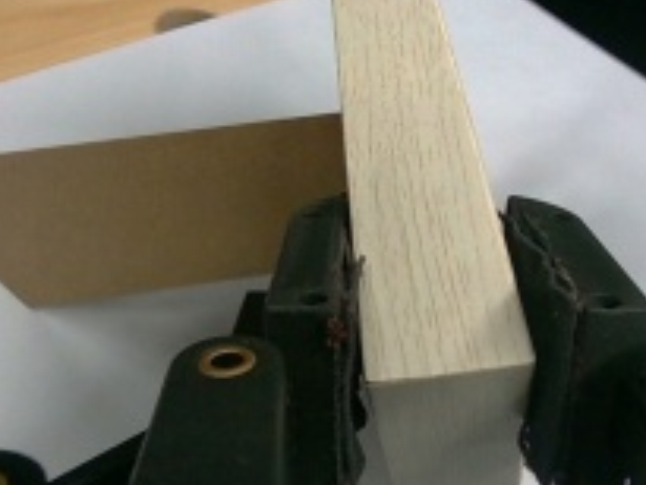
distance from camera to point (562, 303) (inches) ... 2.9
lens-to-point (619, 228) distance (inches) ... 15.4
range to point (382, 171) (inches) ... 4.0
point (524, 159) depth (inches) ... 16.2
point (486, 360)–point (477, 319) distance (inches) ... 0.2
